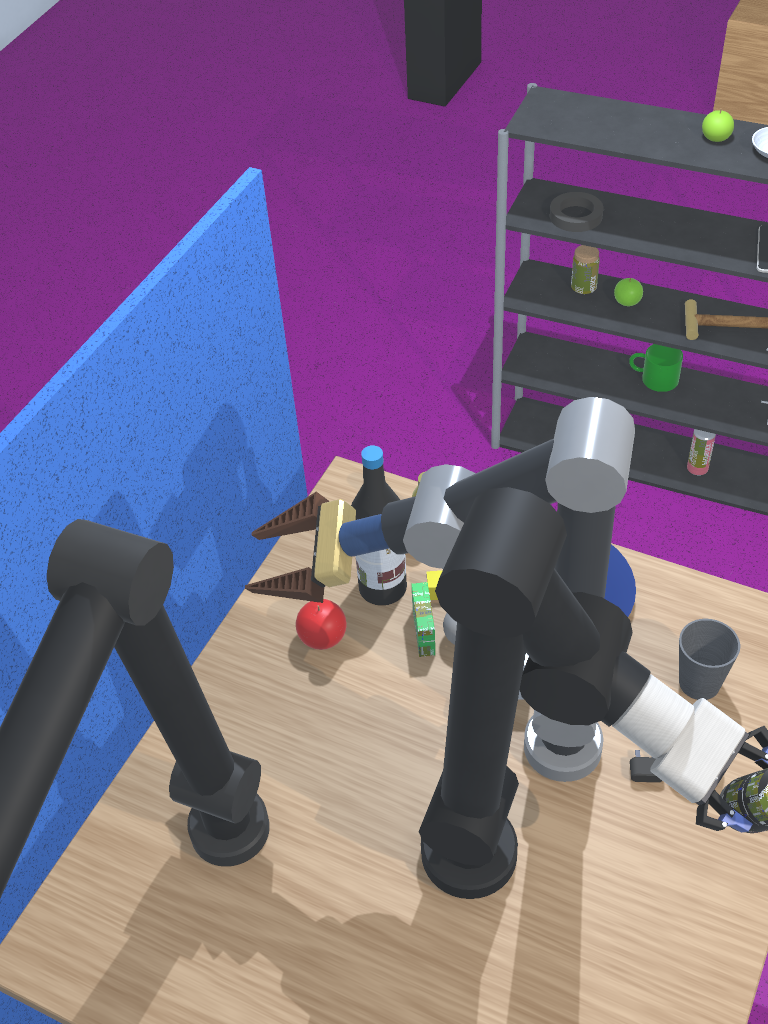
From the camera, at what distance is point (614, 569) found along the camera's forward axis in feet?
6.395

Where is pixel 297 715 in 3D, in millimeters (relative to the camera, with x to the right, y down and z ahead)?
(-126, 296, 1819)

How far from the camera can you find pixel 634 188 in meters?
4.001

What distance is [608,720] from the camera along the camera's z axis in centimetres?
131.1

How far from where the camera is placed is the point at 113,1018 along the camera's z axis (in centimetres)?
154.2

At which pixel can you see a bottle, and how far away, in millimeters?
(381, 566), 1871 millimeters

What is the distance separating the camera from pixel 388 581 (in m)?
1.901

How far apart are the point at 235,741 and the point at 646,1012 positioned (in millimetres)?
661

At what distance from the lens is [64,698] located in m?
1.125

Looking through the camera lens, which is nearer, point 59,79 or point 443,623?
point 443,623

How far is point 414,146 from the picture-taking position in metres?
4.222

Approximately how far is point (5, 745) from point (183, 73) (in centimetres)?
398.0

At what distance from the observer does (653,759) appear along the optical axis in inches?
67.67

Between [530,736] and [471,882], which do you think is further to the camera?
[530,736]

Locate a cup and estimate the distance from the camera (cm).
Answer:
(706, 650), 181.1 cm

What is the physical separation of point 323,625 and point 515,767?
346 millimetres

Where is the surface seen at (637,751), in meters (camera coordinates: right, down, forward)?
(0.352, 0.333, 1.738)

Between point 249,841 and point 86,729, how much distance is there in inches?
12.69

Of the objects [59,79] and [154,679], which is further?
[59,79]
